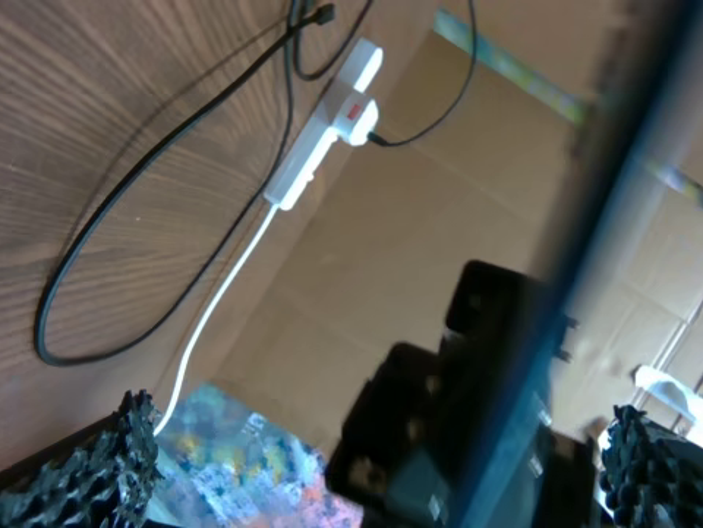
Need depth of the spot at (388,289) from the camera.
a) 0.93m
b) 0.28m
c) 1.72m
d) 0.51m
a)
Between the spot at (276,343) and the spot at (69,421), which is further from where the shot was taken?
a) the spot at (69,421)
b) the spot at (276,343)
b)
From this vantage point, how far off is the spot at (75,22)?
a) 0.18m
b) 0.10m
a)
hey which is further back, the spot at (227,125) or the spot at (533,238)
a) the spot at (533,238)
b) the spot at (227,125)
a)
